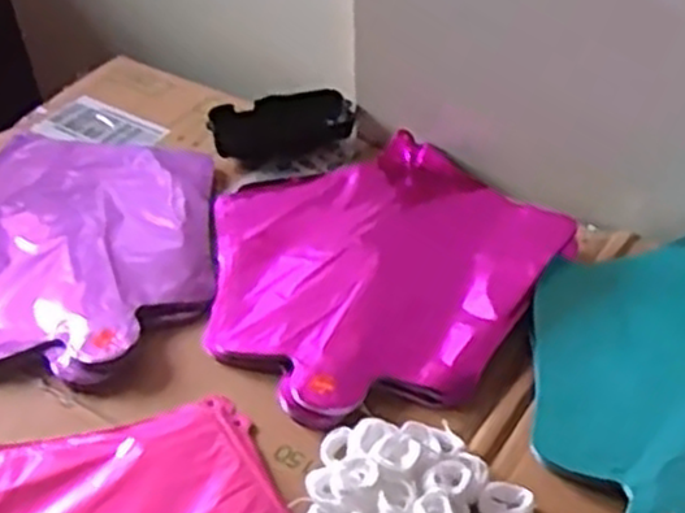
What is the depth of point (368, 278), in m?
0.60
